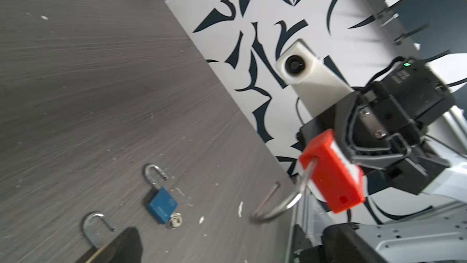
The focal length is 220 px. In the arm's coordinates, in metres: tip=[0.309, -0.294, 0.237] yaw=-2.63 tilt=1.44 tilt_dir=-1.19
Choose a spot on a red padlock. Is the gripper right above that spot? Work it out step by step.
Red padlock: pixel (334, 174)
Going straight down, the gripper lands: below the image
Gap right in the image ~ 0.049 m
Gap up in the image ~ 0.041 m
Image right, in the arm's axes = (cos(yaw), sin(yaw)) = (cos(-2.63), sin(-2.63)) = (-0.872, -0.490)
Image up, in the arm's axes = (-sin(yaw), cos(yaw)) = (0.490, -0.872)
Move = gap right * image right + gap up * image up = 0.049 * (-0.872, -0.490) + 0.041 * (0.490, -0.872) = (-0.023, -0.060) m
Target = tip + move = (0.309, -0.294) + (-0.023, -0.060) = (0.286, -0.354) m
Length of the move = sqrt((-0.023)**2 + (-0.060)**2) = 0.064 m
Lined up (within 0.02 m)? 0.064 >= 0.02, so no
